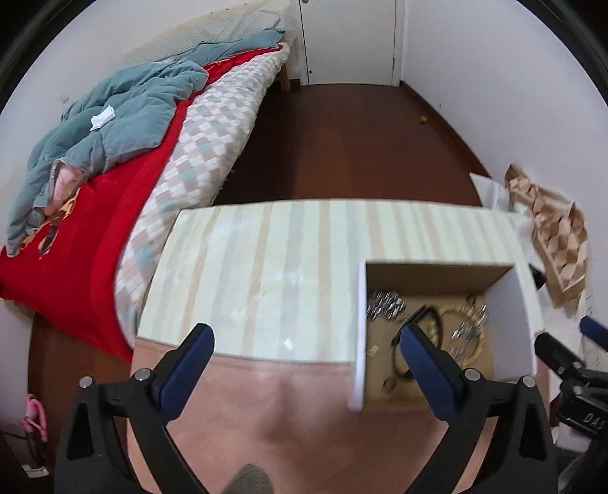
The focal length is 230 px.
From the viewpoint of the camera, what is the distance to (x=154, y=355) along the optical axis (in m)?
0.23

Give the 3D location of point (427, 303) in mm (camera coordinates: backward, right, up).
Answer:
(-233, 137, -51)

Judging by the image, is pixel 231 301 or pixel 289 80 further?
pixel 289 80

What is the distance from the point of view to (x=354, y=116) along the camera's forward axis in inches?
51.47

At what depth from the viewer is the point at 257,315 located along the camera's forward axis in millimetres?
247

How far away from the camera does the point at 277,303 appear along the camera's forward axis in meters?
0.25

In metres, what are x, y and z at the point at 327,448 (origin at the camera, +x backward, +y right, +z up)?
(-0.169, 0.021, -0.185)

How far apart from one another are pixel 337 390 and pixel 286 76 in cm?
217.2

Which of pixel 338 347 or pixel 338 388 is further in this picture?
pixel 338 347

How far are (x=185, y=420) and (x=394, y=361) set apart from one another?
0.773 ft

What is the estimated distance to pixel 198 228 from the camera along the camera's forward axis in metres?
0.32

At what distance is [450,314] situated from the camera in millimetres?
223

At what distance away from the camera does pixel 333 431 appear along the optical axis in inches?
7.03

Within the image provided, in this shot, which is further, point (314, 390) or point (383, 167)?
point (383, 167)

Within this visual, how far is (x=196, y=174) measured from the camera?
38.1 centimetres

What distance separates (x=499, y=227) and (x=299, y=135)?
1.19m

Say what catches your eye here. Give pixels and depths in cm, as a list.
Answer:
- bed [198,151]: 40.8 cm
- box [359,334]: 16.0 cm

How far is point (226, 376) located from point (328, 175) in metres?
0.95
